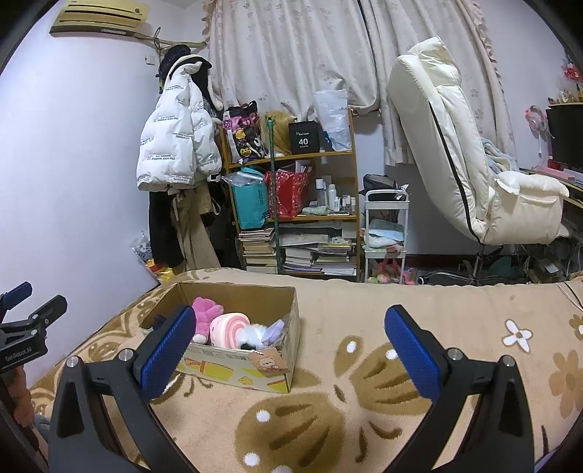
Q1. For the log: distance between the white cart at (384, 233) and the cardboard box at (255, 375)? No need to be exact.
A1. 902 mm

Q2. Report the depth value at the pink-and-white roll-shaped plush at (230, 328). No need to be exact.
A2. 315 mm

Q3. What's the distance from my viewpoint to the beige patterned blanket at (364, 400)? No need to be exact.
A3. 256 mm

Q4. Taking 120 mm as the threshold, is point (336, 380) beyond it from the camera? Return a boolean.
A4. True

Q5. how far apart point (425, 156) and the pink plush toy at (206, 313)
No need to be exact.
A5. 924 mm

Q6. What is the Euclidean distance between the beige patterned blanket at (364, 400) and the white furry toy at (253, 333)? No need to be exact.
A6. 196 mm

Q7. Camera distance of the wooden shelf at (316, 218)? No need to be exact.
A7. 1154 mm

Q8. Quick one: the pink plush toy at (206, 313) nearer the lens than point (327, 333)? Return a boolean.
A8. True

